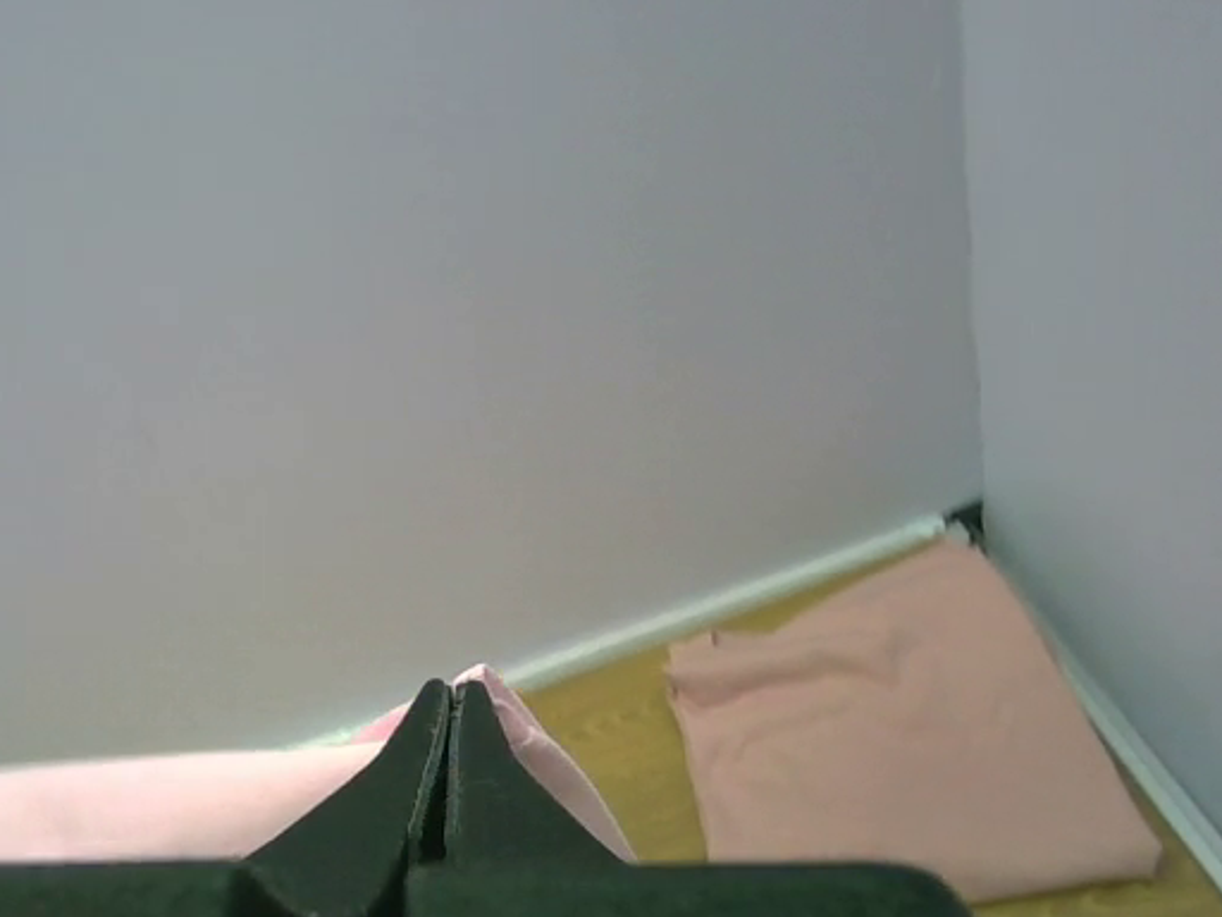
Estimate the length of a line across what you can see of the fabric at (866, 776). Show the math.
Physical size: about 24.0 cm
Edge pixels: (707, 838), (1075, 697)
Apparent size = sqrt((1075 - 707)^2 + (838 - 697)^2) = 394 px
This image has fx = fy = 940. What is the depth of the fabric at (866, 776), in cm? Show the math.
Depth = focal length * physical size / apparent size = 940 * 24.0 / 394 = 57.3 cm
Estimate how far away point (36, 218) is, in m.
0.512
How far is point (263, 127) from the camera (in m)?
0.498
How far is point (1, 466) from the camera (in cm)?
61.1
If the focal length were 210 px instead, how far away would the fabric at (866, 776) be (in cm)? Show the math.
Depth = focal length * physical size / apparent size = 210 * 24.0 / 394 = 12.8 cm
